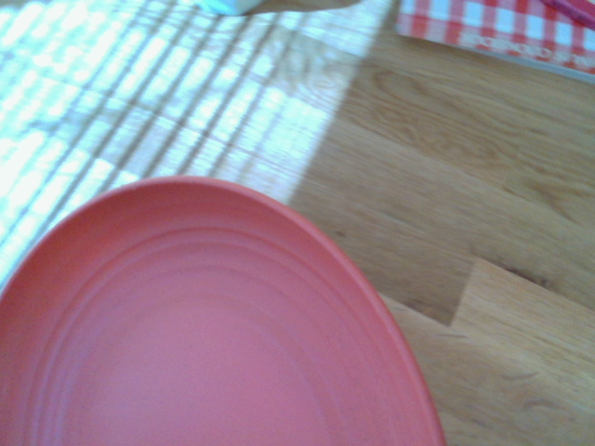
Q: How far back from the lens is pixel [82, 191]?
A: ~355 millimeters.
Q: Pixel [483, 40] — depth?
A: ~372 millimeters.
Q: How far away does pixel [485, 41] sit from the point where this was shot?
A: ~372 millimeters.
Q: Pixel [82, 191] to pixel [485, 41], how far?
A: ~277 millimeters.
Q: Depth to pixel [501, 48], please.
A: ~371 millimeters.
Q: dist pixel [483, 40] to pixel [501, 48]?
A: ~13 millimeters.
